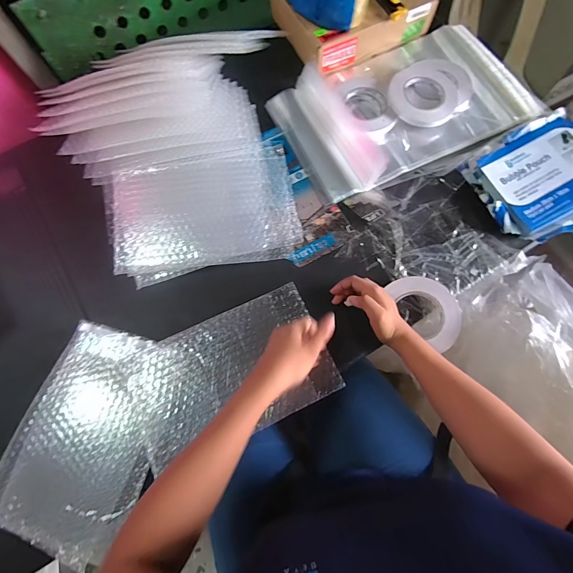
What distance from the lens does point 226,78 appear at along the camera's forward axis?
67.2 centimetres

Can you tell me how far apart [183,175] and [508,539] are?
23.71 inches

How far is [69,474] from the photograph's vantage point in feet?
1.549

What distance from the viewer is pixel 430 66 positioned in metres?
0.659

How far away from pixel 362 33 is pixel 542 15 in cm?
69.9

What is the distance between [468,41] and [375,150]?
1.220ft

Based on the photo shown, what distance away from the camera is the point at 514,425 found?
1.145ft

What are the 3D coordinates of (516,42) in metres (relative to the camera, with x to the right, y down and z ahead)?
(0.698, -0.741, 1.017)

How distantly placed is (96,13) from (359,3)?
0.514 metres

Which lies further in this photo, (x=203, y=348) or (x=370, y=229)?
(x=370, y=229)

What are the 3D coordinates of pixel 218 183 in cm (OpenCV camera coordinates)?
(-11.7, -17.9, 57.9)

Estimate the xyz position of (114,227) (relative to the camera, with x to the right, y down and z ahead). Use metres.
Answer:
(-0.293, -0.100, 0.570)

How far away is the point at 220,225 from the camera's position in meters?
0.568

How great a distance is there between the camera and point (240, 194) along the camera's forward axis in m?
0.583

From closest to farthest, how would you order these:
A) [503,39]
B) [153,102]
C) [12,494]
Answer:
[12,494] → [153,102] → [503,39]

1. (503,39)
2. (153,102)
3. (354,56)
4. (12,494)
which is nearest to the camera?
(12,494)

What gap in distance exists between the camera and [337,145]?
627 millimetres

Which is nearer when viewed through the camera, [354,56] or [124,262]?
[124,262]

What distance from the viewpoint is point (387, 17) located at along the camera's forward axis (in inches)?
24.79

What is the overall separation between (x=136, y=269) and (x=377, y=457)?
47.8 centimetres

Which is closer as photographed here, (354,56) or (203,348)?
(203,348)

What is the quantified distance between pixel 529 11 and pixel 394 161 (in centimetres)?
80.0

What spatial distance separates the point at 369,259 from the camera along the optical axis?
0.577 metres
